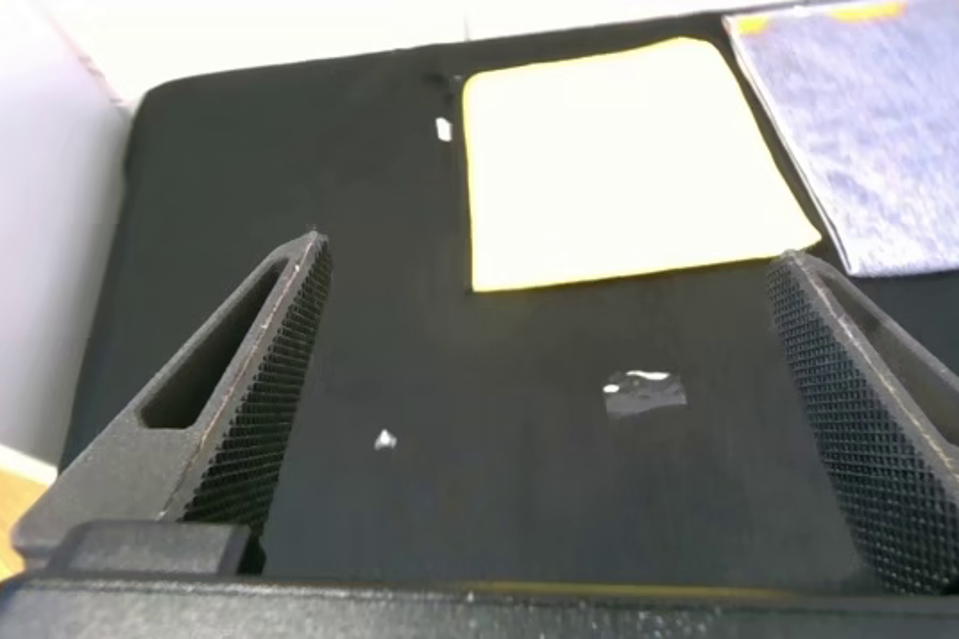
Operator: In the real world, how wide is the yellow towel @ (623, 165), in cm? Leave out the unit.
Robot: 28.8
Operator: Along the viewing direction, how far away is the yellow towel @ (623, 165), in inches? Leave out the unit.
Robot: 21.6
